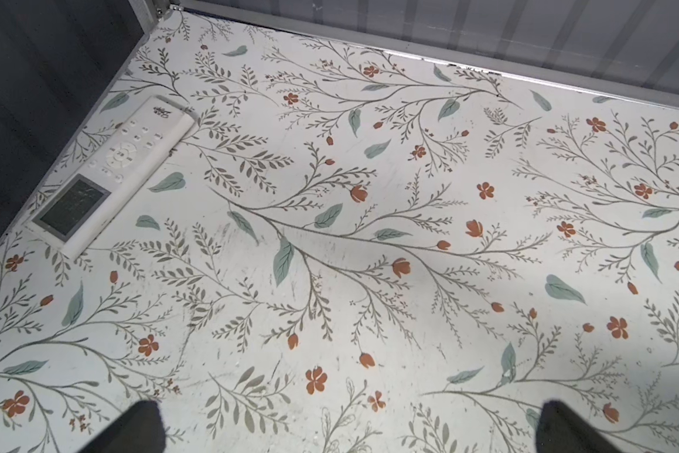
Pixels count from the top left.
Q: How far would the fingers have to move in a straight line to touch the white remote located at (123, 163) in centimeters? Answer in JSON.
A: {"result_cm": 33.2}
